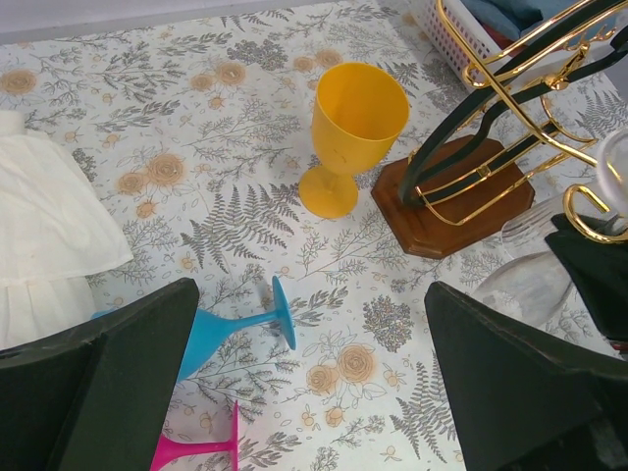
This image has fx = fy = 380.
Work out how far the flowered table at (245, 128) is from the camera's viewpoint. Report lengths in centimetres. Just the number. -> 49.2
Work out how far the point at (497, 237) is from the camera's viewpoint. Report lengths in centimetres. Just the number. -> 48.9
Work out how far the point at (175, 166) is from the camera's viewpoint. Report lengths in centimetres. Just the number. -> 45.7
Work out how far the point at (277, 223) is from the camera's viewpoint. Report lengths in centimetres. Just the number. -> 45.1
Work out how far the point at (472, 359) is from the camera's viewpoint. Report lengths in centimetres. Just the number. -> 10.5
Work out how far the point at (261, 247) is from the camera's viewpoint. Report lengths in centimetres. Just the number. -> 43.7
